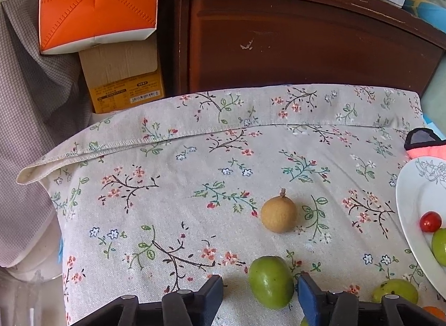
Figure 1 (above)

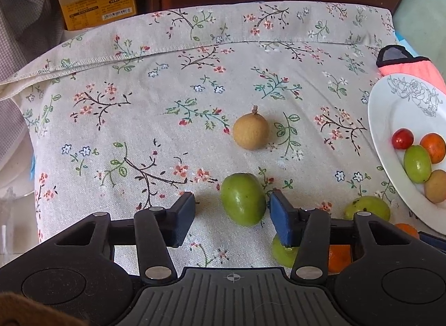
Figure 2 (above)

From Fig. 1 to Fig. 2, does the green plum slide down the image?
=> no
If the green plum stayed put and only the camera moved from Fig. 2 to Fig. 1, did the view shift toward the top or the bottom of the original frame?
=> the top
